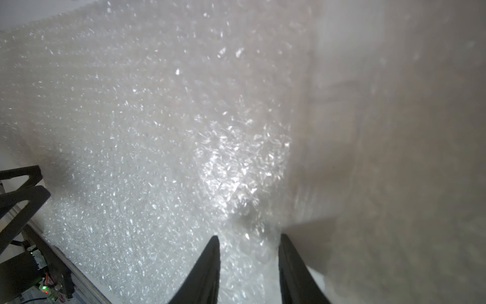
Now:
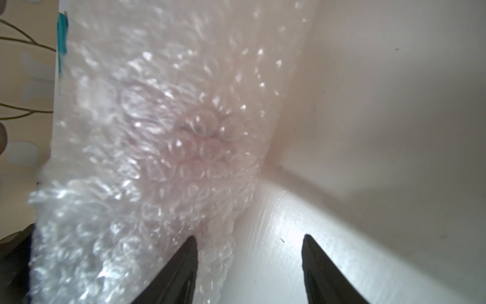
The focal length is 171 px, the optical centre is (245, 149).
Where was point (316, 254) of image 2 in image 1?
on the gripper
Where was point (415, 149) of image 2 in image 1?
out of view
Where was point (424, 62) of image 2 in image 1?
out of view
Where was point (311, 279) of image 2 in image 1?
on the gripper
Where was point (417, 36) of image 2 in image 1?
out of view
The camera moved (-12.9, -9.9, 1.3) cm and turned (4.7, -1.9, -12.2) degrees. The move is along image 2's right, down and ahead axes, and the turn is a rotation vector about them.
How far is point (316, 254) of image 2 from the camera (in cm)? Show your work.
Match in image 1: it moves with the camera, so can't triangulate
Depth ~ 7.9 cm
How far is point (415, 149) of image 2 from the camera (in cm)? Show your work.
Match in image 1: out of view, so can't triangulate
Depth ~ 9.3 cm
